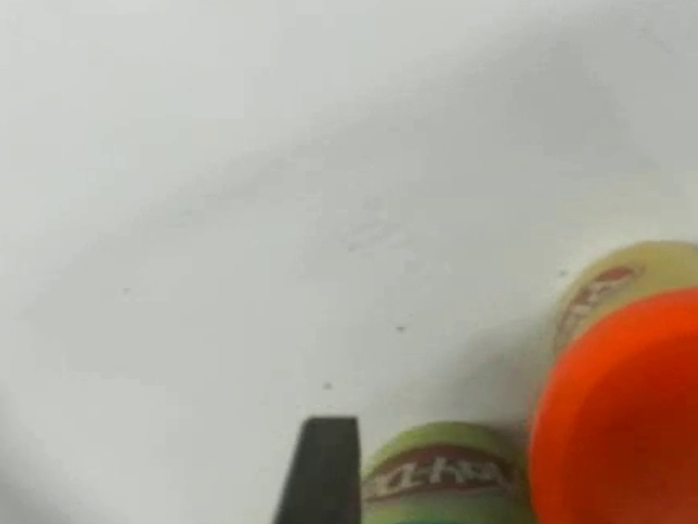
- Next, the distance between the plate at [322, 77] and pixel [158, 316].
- 5.5 cm
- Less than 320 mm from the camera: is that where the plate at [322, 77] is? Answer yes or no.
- yes
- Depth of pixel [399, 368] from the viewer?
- 22.5 cm
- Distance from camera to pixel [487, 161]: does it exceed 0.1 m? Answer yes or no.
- yes
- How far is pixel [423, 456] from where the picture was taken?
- 21.3 cm
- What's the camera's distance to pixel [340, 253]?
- 21.8 cm
